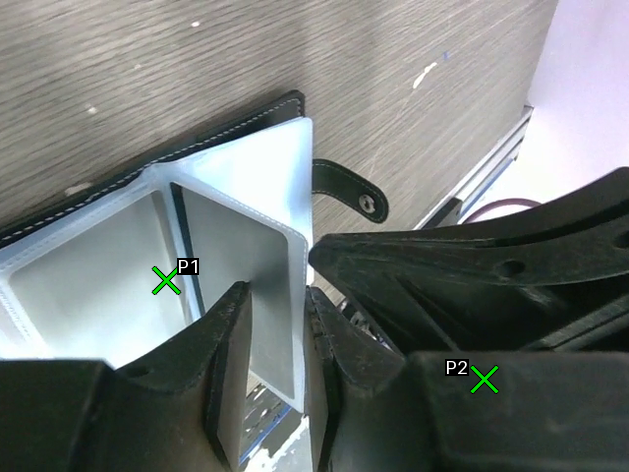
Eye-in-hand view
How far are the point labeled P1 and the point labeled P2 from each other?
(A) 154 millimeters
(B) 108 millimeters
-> (A)
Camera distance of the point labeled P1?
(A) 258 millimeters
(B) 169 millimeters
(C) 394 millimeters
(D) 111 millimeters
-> (B)
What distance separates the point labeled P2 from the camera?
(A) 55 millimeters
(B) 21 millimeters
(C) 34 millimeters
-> (C)
